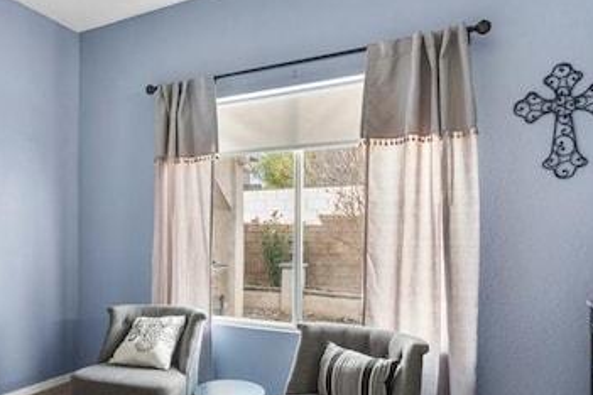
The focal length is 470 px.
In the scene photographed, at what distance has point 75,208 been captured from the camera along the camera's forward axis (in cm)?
386

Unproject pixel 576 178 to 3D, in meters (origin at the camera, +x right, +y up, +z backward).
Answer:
(1.38, 0.08, -2.59)

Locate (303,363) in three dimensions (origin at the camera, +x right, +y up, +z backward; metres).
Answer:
(0.02, -0.85, -2.34)

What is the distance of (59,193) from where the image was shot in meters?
3.72

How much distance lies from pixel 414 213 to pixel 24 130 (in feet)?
9.52

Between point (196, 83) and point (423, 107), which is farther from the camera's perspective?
point (196, 83)

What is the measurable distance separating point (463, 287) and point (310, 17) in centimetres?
195

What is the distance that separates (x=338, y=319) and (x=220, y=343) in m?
0.87

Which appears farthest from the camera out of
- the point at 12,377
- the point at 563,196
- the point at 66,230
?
the point at 66,230

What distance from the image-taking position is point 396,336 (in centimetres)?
225

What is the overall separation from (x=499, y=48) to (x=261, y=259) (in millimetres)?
1897

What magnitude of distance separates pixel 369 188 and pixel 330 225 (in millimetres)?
443

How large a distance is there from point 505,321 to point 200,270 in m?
1.92

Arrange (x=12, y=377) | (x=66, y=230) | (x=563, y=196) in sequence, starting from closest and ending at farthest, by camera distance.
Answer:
(x=563, y=196)
(x=12, y=377)
(x=66, y=230)

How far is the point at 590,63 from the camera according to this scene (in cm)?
262

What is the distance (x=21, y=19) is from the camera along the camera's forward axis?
137 inches

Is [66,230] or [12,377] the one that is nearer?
[12,377]

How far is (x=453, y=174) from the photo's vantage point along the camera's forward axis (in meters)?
2.67

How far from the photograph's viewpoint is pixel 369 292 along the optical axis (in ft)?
9.16

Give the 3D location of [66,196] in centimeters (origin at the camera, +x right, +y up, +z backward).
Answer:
(-197, 0, -378)

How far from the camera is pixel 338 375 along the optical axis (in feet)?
7.10

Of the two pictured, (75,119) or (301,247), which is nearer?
(301,247)

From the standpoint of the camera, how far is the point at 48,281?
3540 millimetres
